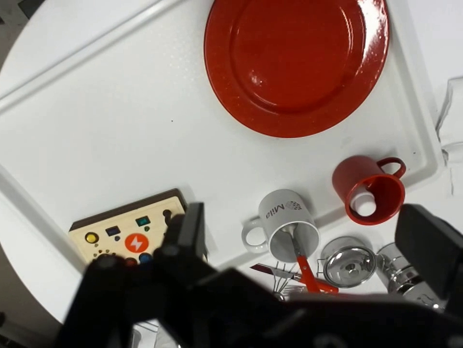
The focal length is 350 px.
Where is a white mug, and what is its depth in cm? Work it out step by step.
Pixel: (282, 208)
Opposite edges: (247, 249), (309, 213)
Span in pixels = √((309 − 247)² + (249 − 213)²) = 72 px
True span ≈ 11.9 cm
Depth = focal length × true span ÷ span in pixels = 350 × 11.9 ÷ 72 = 57.8 cm
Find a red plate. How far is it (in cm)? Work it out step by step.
Pixel: (295, 51)
Opposite edges: (206, 68), (382, 68)
Span in pixels = 382 − 206 = 176 px
True span ≈ 25.7 cm
Depth = focal length × true span ÷ span in pixels = 350 × 25.7 ÷ 176 = 51.1 cm
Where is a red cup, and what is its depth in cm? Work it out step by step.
Pixel: (359, 170)
Opposite edges: (335, 189), (404, 191)
Span in pixels = √((404 − 335)² + (191 − 189)²) = 69 px
True span ≈ 10.2 cm
Depth = focal length × true span ÷ span in pixels = 350 × 10.2 ÷ 69 = 51.7 cm
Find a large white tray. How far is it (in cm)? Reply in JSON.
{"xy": [115, 131], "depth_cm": 54.8}
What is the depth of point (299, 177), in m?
0.61
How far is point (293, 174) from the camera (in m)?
0.60
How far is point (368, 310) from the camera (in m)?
0.09
